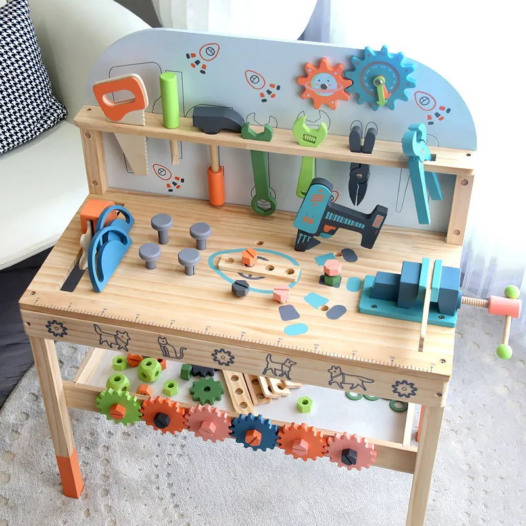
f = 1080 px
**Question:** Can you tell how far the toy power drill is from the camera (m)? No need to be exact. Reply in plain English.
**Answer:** That's 1.4 m.

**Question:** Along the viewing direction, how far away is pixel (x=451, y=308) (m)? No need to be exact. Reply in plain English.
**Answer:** 1.3 m from the camera.

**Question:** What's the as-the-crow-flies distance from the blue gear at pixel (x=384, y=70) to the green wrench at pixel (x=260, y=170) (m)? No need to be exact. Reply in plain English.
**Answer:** Roughly 0.2 m in a straight line.

